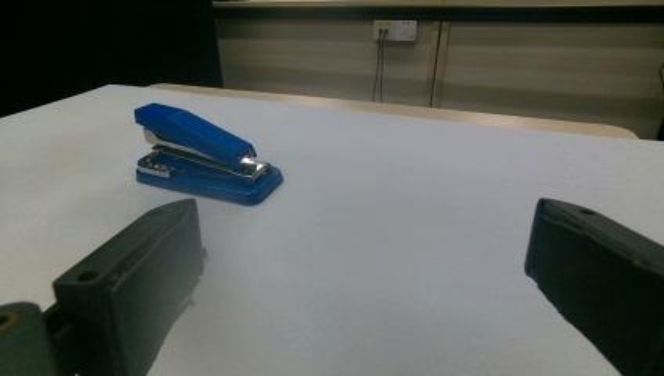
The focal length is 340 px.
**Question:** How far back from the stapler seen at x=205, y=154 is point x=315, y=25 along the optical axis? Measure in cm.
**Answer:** about 115.8 cm

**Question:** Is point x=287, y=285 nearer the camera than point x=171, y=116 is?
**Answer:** yes

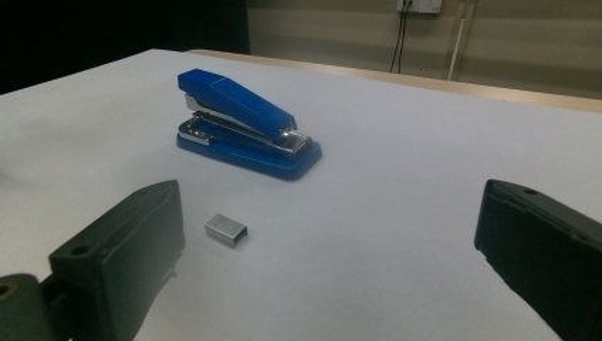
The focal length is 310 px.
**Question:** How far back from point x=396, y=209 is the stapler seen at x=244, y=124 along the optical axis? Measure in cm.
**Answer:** about 4.2 cm

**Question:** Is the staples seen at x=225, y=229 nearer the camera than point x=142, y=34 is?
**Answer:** yes

